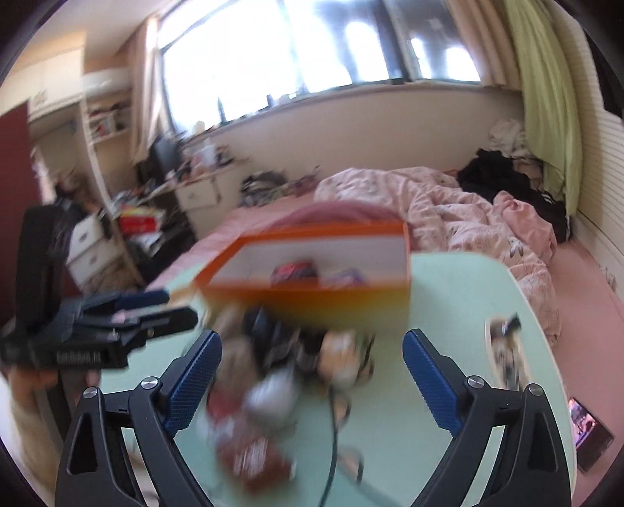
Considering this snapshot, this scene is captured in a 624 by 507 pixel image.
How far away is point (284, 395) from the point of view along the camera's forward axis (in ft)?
0.547

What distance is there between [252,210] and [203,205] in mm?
412

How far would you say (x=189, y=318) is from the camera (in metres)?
0.151

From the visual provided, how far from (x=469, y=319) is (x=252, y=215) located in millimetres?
1264

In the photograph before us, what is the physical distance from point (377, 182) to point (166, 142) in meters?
1.961

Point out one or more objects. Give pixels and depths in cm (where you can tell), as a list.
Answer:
- box [332, 300]: 20.8 cm
- phone [588, 433]
- black cable [335, 451]

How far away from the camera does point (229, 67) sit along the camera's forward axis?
54.95 inches

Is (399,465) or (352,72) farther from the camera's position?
(352,72)

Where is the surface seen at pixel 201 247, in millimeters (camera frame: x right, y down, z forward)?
(-543, -98, 1090)

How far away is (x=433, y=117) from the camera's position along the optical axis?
114.4cm

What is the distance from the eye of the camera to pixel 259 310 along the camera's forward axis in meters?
0.219

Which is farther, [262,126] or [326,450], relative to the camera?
[262,126]

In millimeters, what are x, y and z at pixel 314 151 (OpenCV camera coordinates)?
(10, -792, 1517)

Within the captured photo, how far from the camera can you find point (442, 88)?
1.019 metres

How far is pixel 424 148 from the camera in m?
1.273

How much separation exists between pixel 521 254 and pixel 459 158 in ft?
3.784

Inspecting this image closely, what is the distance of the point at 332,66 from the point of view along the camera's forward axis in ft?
4.086

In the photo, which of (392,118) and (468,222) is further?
(392,118)
